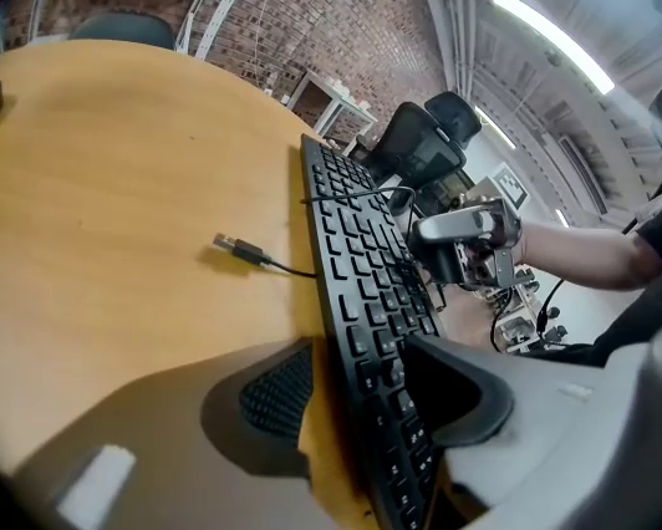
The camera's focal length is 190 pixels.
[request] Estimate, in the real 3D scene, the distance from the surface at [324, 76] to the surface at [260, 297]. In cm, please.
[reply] 247.8
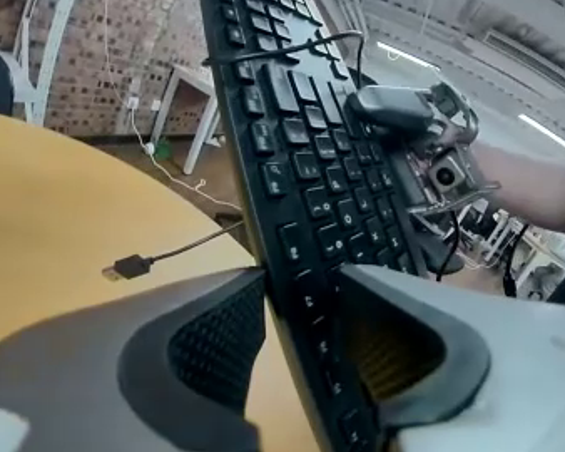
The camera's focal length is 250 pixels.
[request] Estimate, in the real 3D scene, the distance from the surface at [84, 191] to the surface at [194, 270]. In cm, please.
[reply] 22.2
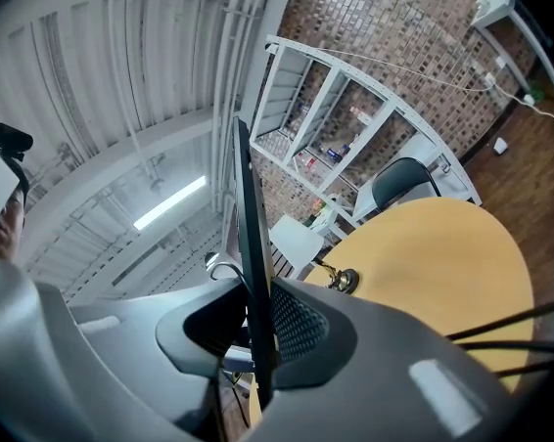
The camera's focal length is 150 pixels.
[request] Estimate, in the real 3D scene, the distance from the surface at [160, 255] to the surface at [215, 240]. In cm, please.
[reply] 241.6
